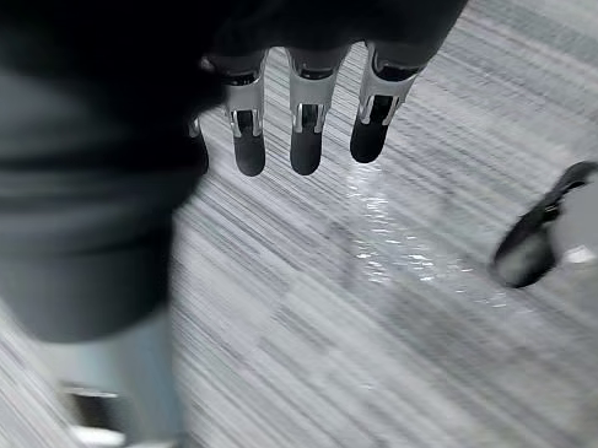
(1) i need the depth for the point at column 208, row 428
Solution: 67.6 centimetres.
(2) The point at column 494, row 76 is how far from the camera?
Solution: 52.2 centimetres.
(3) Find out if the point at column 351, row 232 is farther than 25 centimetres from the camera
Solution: Yep.
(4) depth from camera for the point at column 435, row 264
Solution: 54.7 centimetres.
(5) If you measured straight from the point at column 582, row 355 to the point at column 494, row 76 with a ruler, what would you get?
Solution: 38.6 centimetres.
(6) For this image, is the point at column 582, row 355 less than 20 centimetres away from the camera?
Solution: Nope.
